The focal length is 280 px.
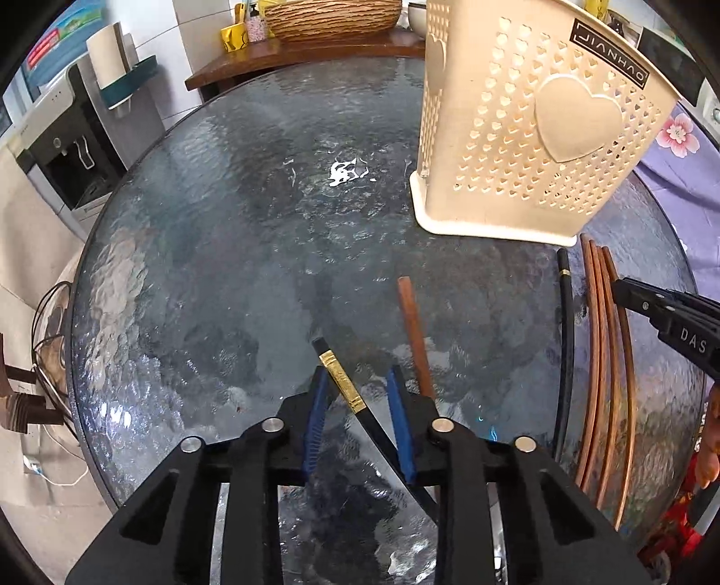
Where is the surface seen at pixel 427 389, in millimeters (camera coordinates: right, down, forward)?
(33, 43, 129)

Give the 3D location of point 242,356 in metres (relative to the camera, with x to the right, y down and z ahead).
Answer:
(-0.063, 0.029, 0.137)

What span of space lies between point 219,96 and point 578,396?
1.834 ft

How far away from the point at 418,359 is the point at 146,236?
231 mm

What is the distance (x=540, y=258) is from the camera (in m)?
0.162

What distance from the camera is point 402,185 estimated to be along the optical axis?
190 millimetres

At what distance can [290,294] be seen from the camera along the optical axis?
152 mm

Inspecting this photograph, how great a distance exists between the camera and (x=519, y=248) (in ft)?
0.541

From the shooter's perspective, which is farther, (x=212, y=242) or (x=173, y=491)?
(x=212, y=242)

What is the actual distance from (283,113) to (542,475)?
1.181ft

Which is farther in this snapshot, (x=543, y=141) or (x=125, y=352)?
(x=125, y=352)

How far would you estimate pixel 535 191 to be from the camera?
126mm

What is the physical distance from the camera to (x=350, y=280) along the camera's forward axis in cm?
15.6

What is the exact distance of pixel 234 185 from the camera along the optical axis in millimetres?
197

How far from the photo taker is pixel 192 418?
0.398 feet

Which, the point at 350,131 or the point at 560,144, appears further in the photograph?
the point at 350,131

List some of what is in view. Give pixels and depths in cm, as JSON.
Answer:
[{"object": "black gold-banded chopstick", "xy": [344, 386], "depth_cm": 12.9}, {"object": "tabletop", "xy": [189, 251], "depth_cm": 16.9}, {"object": "cream perforated plastic utensil holder", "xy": [531, 134], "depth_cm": 9.3}]

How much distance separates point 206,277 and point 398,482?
16.2cm
